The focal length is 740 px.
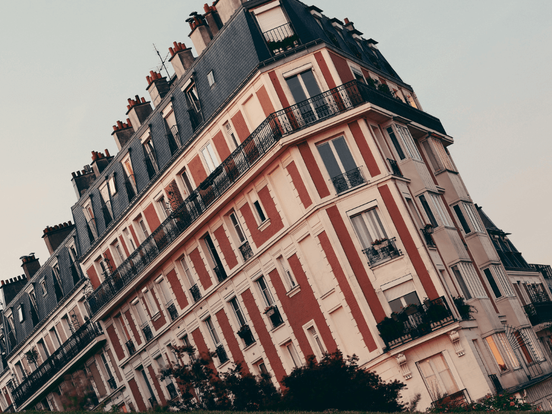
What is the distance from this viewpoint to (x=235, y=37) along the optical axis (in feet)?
103

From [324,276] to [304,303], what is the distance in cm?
170

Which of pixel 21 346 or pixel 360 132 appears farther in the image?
pixel 21 346

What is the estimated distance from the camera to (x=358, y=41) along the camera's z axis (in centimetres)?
3639

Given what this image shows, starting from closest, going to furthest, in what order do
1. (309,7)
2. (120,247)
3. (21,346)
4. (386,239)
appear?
(386,239), (309,7), (120,247), (21,346)

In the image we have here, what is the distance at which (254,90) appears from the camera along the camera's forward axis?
30037mm

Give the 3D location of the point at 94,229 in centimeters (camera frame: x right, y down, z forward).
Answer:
(-1061, 132, 4276)

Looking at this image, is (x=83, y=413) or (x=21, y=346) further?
(x=21, y=346)

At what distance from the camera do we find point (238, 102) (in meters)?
30.9

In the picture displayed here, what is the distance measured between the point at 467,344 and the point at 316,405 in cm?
631

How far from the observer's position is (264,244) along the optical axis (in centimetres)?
3059

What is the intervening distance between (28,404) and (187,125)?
85.4 ft

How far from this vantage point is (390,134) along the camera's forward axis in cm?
3094

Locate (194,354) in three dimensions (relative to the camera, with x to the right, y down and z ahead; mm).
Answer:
(-3809, 6910, 34644)

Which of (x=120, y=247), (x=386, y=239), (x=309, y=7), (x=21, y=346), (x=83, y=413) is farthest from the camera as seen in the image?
(x=21, y=346)

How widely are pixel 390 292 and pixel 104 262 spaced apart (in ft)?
66.0

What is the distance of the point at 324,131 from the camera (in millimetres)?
28798

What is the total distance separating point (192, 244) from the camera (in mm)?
34722

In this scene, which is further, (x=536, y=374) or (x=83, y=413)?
(x=536, y=374)

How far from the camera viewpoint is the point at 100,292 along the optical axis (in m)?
41.3

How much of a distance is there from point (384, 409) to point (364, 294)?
5.32 metres

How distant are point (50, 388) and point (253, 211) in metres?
24.5

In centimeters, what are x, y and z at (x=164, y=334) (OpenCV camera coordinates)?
(-567, 647, 3748)
